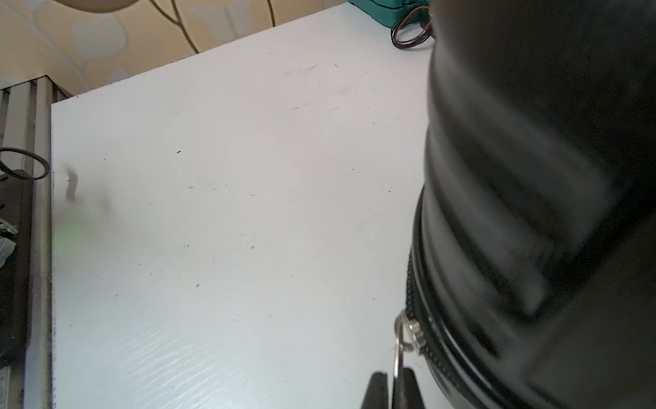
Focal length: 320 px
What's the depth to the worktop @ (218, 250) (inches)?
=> The worktop @ (218, 250) sits about 10.7 in away.
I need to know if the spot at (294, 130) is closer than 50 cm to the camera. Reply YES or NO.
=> YES
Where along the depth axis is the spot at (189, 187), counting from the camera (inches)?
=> 12.8 in from the camera.
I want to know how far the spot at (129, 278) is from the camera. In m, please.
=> 0.272 m.
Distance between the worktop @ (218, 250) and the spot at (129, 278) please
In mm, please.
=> About 67 mm apart.
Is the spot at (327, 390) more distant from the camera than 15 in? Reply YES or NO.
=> NO
